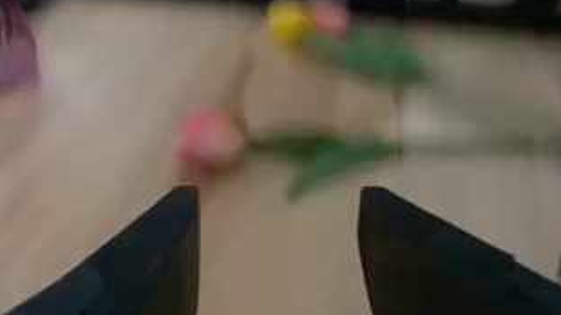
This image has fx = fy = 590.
> Camera-wise, the spot at (261, 58) or the spot at (207, 295), which is closer? Format: JSON
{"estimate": "spot at (207, 295)"}
> How much extra depth does the spot at (558, 35) have over the spot at (47, 306), in m? Format: JSON
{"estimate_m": 0.556}
> Compute the norm of the vector from the spot at (294, 71) to the spot at (261, 58). In m, please. Format: JSON
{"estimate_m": 0.038}
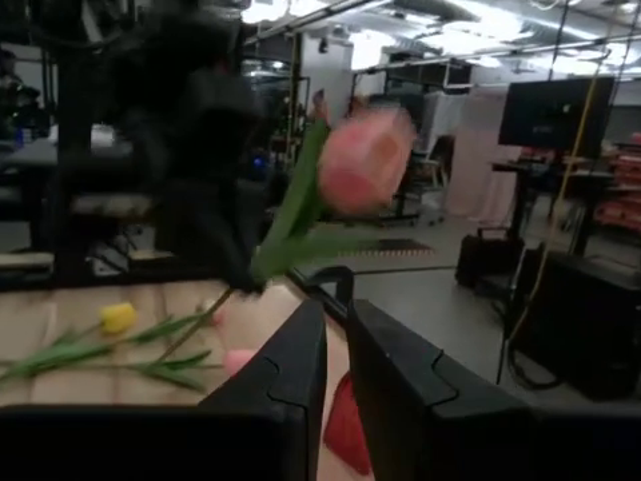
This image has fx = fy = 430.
> Camera-wise, the spot at (322, 438) or the spot at (218, 79), which is closer? Format: JSON
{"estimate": "spot at (218, 79)"}
> Compute the norm of the vector from the spot at (218, 79) to the spot at (526, 291). In m, please. Format: JSON
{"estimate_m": 2.397}
